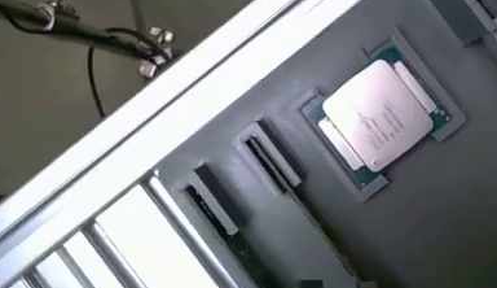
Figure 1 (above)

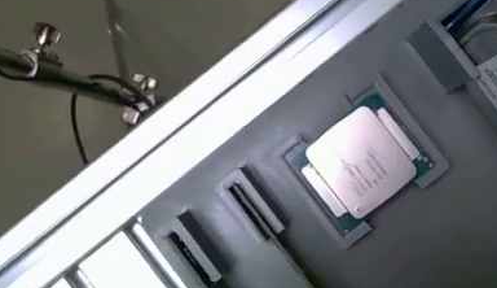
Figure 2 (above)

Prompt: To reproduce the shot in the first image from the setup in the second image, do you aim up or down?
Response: Down

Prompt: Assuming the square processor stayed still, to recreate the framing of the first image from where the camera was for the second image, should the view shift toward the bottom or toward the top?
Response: Toward the bottom

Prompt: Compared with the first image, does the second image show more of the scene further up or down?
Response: Up

